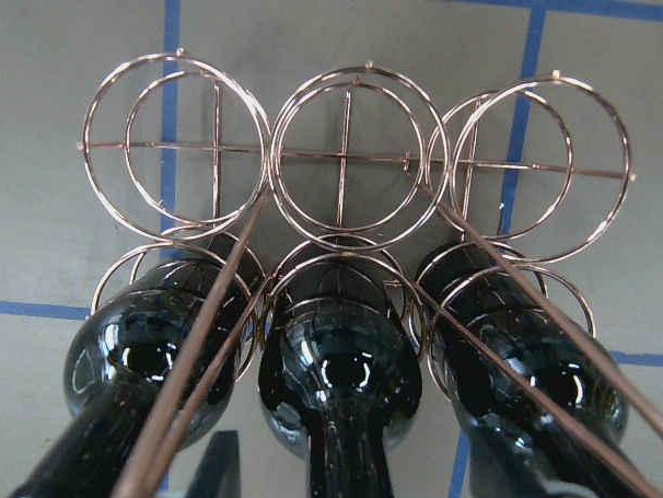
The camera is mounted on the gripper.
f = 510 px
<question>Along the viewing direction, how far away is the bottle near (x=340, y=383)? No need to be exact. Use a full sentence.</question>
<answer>The estimated depth of the bottle near (x=340, y=383) from the camera is 188 mm.</answer>
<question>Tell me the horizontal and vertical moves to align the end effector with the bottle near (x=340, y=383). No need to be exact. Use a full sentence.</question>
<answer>The end effector points straight at the bottle near (x=340, y=383) after shifting 3 mm to the left and 11 mm up.</answer>
